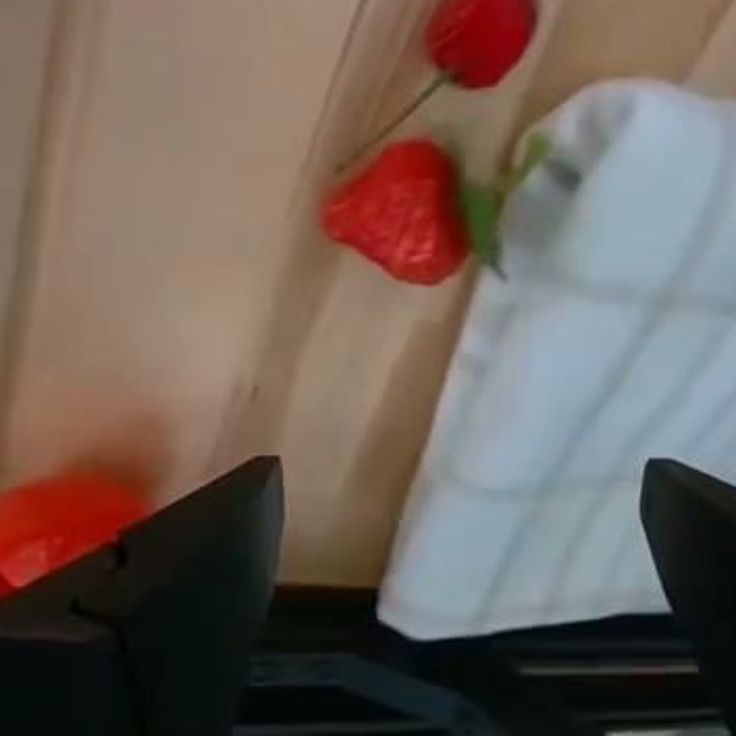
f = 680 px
[request] If this image were spun half a turn, would the gripper appear left of the red ball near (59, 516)?
[reply] Yes.
[request] Which side of the red ball do I nudge, right or left, so it ends up closer to the middle of the image?
[reply] Left.
